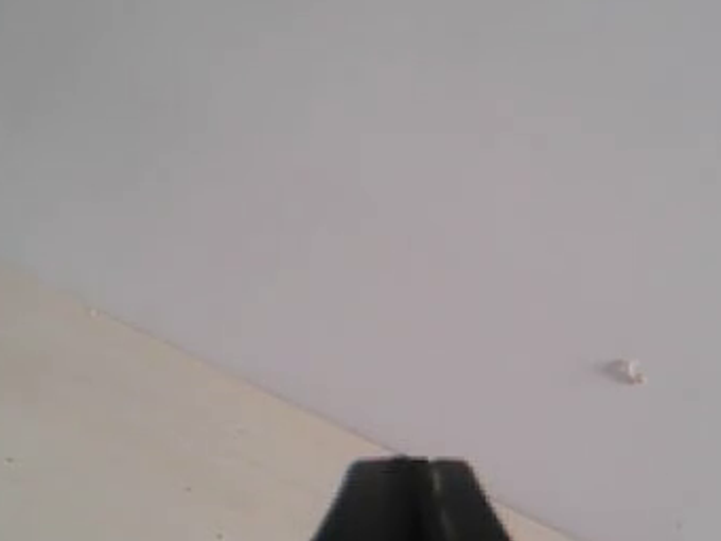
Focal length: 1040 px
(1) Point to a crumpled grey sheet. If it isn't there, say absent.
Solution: absent
(2) Estimate how far the point at (622, 92) lies from the point at (189, 442) in the physical scene.
Solution: 33.4 cm
(3) Where in the image do you see the plain whitish wall, and how far from the camera (in cm)? If it isn't there, say absent.
Solution: (584, 51), 61.4 cm
(4) For the log: distance between the point at (9, 90) and the point at (478, 525)?
Solution: 65.2 cm
